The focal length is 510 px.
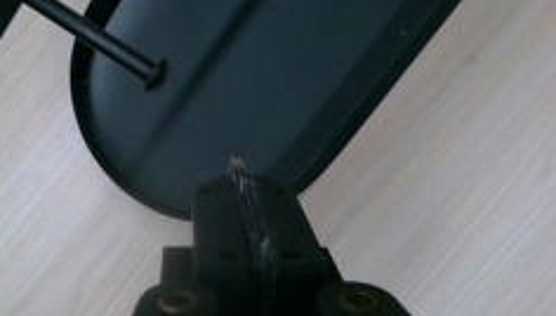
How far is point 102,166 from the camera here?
283 mm

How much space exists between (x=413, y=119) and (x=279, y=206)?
0.23 m

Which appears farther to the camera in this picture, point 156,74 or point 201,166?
point 201,166

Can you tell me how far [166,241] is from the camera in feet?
0.97

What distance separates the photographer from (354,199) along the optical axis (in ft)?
1.03

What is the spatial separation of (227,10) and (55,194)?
146 mm

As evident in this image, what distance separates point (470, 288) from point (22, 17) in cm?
31.0

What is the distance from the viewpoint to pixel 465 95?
0.32 metres

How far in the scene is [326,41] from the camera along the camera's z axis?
30.4 cm

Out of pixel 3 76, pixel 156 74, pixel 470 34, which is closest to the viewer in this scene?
pixel 156 74

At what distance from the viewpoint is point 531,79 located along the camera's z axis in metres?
0.33

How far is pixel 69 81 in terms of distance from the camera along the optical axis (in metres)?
0.26

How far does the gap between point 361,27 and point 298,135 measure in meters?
0.07

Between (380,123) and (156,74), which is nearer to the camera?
(156,74)

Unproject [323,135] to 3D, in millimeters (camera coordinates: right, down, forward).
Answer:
(25, -13, 308)

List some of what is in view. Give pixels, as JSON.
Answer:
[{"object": "small metal key ring", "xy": [236, 166]}]

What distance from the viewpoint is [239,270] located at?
81 mm

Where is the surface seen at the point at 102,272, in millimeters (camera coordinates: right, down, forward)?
(-105, 68, 291)
